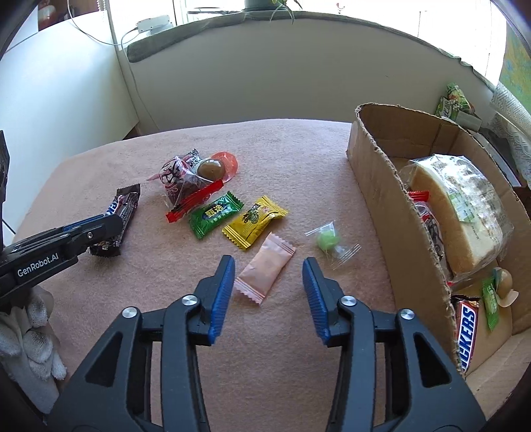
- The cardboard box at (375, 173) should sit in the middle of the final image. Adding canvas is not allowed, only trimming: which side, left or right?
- Left
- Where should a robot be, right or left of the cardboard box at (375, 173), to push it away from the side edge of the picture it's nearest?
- Right
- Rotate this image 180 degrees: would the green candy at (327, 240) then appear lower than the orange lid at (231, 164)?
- No
